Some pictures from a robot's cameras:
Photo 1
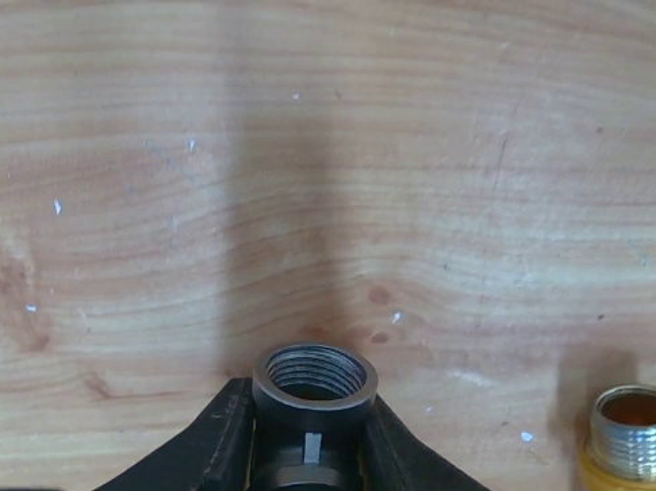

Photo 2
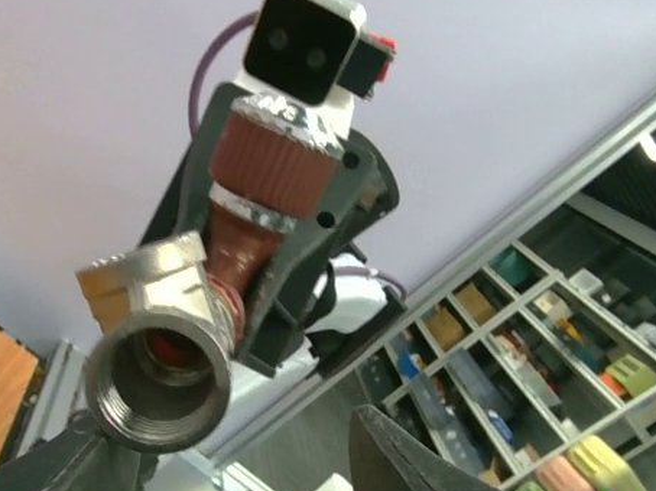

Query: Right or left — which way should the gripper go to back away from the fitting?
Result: right
